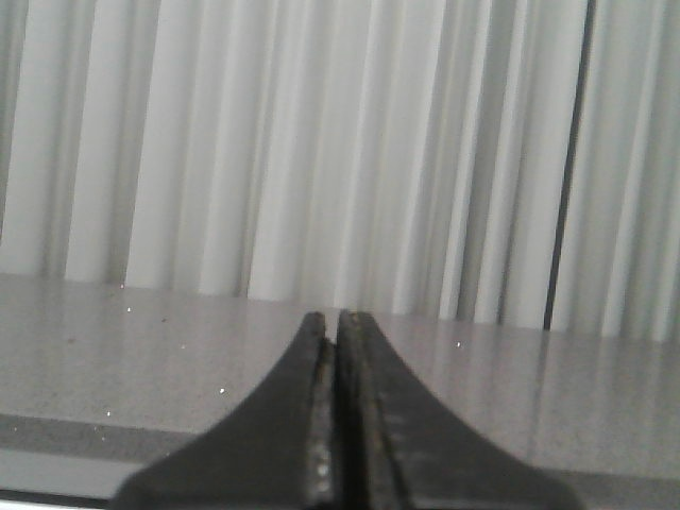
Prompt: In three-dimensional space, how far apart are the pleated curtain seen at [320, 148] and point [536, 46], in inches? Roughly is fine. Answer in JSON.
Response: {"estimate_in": 21}

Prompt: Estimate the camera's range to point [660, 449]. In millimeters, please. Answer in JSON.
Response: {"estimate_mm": 618}

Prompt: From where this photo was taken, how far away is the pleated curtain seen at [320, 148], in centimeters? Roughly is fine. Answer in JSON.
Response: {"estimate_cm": 121}

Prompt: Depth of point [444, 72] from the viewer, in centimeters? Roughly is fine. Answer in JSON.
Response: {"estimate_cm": 116}

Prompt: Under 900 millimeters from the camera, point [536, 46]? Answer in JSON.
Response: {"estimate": false}

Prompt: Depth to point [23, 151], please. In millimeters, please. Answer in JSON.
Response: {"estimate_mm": 1172}

